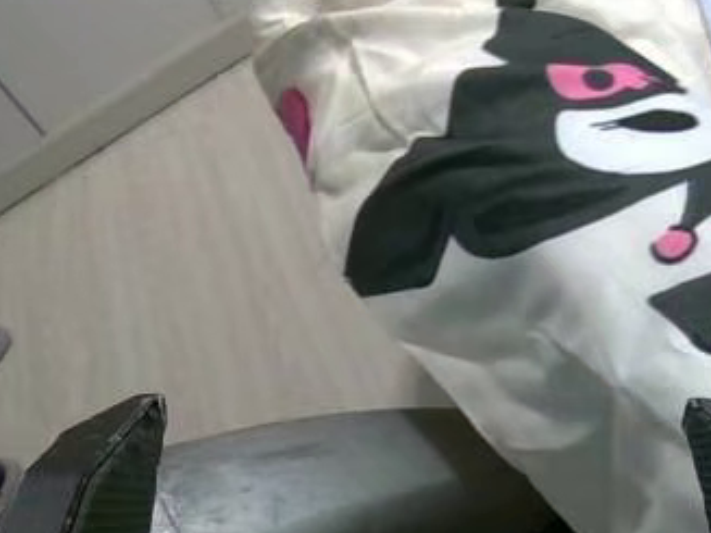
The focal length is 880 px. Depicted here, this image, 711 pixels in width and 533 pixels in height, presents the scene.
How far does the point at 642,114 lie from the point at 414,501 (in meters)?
0.150

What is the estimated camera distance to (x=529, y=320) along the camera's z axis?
22.4 cm

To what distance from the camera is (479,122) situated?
28.6 cm

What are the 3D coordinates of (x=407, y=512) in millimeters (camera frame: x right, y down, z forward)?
(18, 86, 309)

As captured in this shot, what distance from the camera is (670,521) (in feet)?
0.559

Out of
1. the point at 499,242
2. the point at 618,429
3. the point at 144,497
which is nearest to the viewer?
the point at 144,497

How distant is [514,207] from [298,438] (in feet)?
0.448

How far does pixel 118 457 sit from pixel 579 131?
0.620 ft

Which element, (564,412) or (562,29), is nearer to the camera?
(564,412)

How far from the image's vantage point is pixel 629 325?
7.59 inches

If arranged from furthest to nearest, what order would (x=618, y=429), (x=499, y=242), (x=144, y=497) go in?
(x=499, y=242) > (x=618, y=429) > (x=144, y=497)

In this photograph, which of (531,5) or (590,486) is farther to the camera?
(531,5)

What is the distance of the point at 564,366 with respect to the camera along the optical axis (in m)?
0.208

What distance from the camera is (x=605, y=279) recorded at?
0.671 feet

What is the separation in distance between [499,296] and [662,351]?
62mm

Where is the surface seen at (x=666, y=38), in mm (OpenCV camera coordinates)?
(112, -82, 327)

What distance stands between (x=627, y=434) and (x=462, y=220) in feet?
0.305

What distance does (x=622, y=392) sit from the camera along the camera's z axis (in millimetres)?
186

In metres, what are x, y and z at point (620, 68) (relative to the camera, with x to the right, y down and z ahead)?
(0.084, -0.062, 0.287)

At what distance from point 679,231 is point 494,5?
19.5 cm

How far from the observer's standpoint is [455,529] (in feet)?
1.038

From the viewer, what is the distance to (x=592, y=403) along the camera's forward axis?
198 mm

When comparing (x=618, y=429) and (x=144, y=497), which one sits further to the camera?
(x=618, y=429)
